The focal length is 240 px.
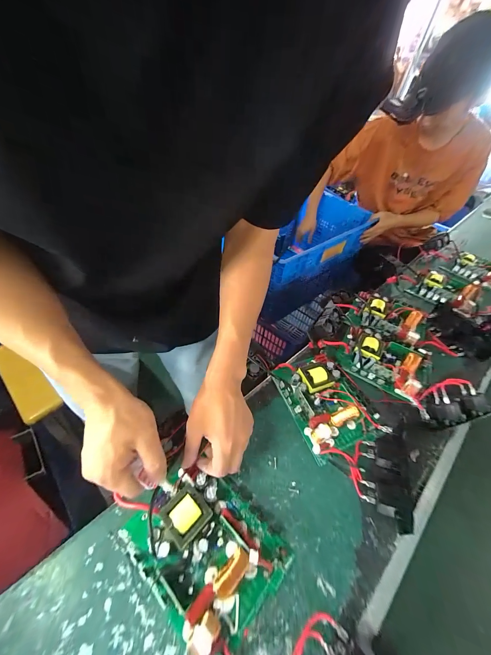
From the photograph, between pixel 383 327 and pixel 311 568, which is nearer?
pixel 311 568

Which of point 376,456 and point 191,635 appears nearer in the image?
point 191,635

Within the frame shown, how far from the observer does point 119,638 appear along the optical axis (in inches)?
9.42

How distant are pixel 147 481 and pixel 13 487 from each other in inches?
40.81

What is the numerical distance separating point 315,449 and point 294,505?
79 mm

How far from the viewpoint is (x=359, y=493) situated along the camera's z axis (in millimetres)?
333

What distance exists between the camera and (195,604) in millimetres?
243

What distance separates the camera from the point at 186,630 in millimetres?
237

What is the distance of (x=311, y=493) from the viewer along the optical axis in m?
0.334

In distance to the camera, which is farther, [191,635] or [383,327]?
[383,327]

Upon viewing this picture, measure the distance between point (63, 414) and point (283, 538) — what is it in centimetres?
87.6

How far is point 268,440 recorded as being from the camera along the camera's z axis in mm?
380

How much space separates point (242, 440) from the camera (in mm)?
304

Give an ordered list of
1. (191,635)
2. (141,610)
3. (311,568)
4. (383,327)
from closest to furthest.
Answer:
(191,635), (141,610), (311,568), (383,327)

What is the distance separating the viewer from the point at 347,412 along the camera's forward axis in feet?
1.213

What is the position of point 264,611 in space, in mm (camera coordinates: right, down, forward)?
(20, 304, 257)

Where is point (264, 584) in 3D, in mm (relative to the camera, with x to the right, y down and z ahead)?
(21, 287, 268)

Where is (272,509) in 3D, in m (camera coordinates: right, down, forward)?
(0.036, 0.240, 0.317)

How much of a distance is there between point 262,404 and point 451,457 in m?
0.315

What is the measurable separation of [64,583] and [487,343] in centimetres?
79.8

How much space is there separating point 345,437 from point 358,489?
7.2 cm

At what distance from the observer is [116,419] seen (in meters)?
0.264

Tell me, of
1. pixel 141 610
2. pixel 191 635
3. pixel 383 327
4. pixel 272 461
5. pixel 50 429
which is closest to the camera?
pixel 191 635
